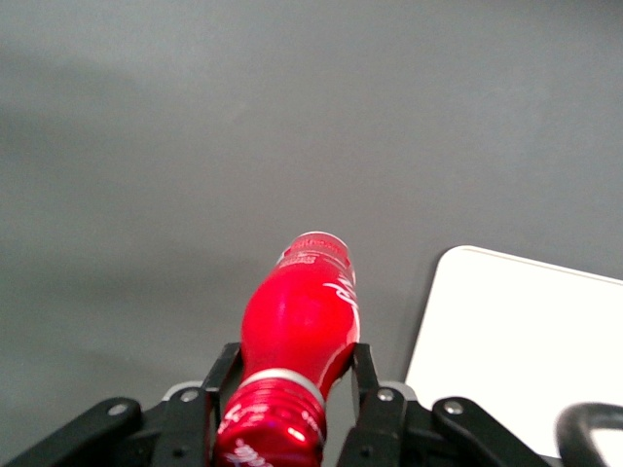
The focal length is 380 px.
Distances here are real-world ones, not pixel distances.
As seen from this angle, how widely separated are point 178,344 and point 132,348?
0.065 meters

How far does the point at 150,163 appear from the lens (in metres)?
0.489

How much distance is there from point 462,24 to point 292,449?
1.735 feet

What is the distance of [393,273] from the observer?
0.509 meters

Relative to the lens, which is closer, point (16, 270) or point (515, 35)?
point (515, 35)

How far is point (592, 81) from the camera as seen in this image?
0.478 metres

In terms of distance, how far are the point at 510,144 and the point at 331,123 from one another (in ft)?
0.774

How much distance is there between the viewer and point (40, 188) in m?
0.492

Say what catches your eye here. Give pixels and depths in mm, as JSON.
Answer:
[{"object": "bottle", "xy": [301, 321], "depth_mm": 136}]

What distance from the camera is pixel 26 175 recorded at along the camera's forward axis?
1.608 ft

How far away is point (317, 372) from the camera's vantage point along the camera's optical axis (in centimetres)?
12.3

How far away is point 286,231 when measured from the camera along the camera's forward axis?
19.72 inches

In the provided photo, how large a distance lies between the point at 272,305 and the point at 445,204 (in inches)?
15.95

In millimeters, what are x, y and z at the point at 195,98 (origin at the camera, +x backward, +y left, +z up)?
(-479, 155, 174)

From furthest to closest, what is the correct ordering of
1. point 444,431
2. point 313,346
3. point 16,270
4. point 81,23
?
point 16,270
point 81,23
point 313,346
point 444,431

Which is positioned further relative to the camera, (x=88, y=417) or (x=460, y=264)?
(x=460, y=264)

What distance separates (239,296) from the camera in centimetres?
51.2

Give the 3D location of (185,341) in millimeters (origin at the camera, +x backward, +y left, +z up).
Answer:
(-519, 182, -149)
